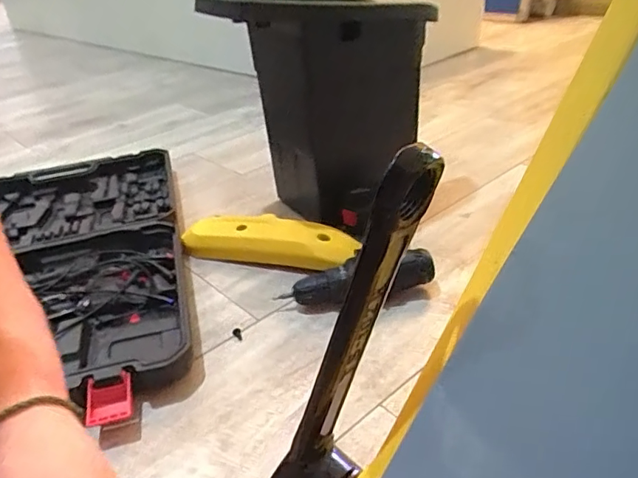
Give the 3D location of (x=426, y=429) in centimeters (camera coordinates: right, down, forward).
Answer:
(2.3, 4.1, 11.2)

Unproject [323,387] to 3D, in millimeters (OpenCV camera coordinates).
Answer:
(1, 42, 148)

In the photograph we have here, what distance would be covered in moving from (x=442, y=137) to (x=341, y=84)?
485 millimetres

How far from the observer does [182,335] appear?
0.645 metres

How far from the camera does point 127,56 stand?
8.321ft

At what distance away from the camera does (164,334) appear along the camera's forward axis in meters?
0.648

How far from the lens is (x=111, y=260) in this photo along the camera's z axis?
76.5 centimetres

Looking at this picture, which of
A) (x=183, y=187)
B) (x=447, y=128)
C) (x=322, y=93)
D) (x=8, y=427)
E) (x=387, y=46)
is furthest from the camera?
(x=447, y=128)

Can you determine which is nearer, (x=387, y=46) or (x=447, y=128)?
(x=387, y=46)

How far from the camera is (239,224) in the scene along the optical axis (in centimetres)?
80.5

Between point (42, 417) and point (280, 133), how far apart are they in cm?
80.2

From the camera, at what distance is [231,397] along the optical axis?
56.6 cm

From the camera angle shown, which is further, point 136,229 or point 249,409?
point 136,229

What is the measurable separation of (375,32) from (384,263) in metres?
0.623

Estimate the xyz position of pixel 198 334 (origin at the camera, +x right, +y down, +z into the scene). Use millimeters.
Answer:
(-149, 118, 644)

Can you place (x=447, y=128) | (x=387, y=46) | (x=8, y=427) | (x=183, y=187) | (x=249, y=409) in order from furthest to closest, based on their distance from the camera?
(x=447, y=128) → (x=183, y=187) → (x=387, y=46) → (x=249, y=409) → (x=8, y=427)

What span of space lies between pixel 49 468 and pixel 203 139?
1.204 meters

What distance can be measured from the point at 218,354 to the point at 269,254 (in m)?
0.185

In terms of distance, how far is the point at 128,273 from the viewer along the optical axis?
0.738m

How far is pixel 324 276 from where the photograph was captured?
66.7 centimetres

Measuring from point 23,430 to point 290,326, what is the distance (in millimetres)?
503

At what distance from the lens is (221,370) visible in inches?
23.64

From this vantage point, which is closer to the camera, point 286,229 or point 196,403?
point 196,403
